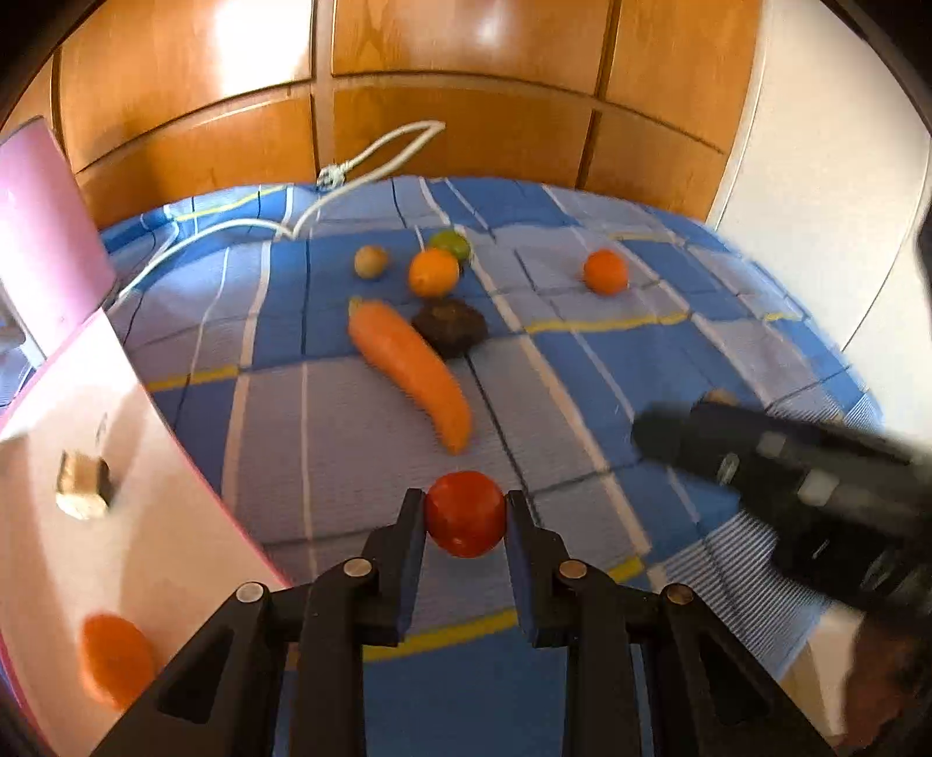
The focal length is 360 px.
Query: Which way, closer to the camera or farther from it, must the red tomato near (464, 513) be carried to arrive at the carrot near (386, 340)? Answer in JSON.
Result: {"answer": "farther"}
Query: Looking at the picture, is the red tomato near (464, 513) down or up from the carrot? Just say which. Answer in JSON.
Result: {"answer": "down"}
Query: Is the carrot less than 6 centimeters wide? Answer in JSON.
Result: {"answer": true}
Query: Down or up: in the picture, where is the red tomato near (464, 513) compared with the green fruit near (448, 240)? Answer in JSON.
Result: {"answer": "down"}
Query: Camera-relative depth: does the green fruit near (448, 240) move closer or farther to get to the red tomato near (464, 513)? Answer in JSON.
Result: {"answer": "closer"}
